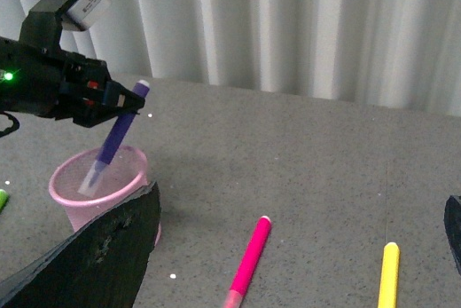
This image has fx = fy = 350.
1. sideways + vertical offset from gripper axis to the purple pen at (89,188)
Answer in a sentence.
The sideways and vertical offset from the gripper's axis to the purple pen at (89,188) is 8.2 inches to the left and 7.1 inches down.
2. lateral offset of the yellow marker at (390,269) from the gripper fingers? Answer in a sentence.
Compared with the fingertips, the yellow marker at (390,269) sits off to the side by 4.2 inches to the right.
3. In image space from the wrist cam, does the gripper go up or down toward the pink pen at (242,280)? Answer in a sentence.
To be aimed dead at the pink pen at (242,280), I should move in my camera view down.
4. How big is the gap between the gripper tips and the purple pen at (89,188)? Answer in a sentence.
The separation between the fingertips and the purple pen at (89,188) measures 13.7 inches.
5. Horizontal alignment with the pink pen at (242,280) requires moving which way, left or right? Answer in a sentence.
In this image, the pink pen at (242,280) sits on the gripper's left.
